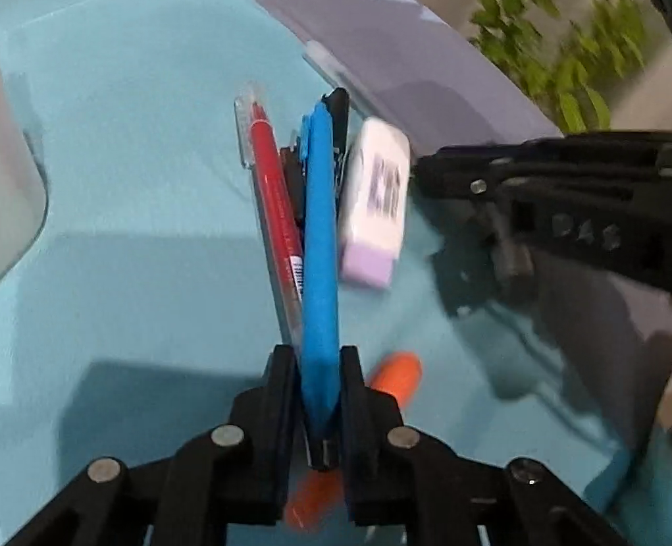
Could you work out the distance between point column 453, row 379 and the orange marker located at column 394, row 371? Roughly 2.8 centimetres in a straight line.
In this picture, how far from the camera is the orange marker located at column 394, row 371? 13.2 centimetres, roughly.
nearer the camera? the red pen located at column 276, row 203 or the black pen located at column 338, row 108 Closer: the red pen
